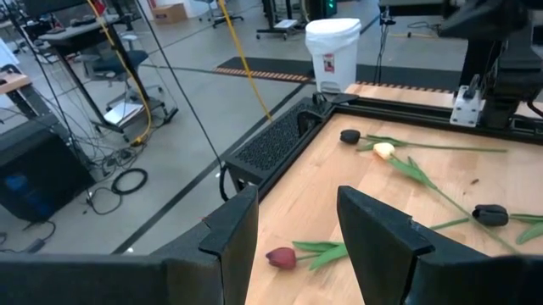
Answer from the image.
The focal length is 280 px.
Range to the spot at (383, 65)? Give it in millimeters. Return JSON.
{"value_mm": 3065}
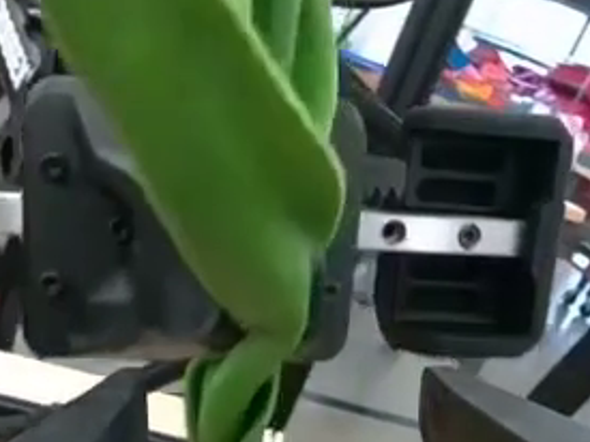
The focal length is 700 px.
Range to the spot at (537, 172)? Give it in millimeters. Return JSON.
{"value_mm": 191}
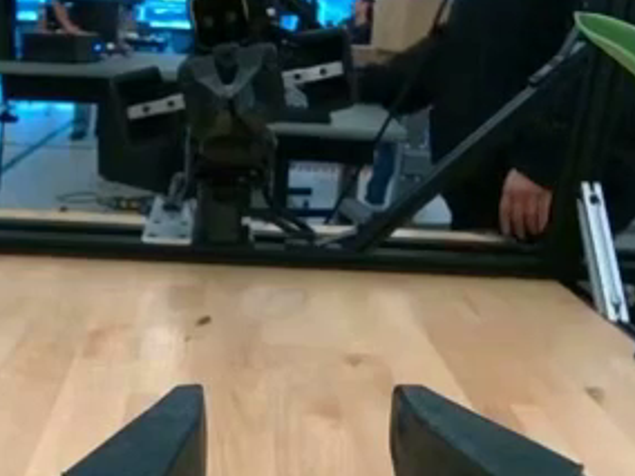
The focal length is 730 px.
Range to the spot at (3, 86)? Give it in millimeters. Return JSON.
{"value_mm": 1307}
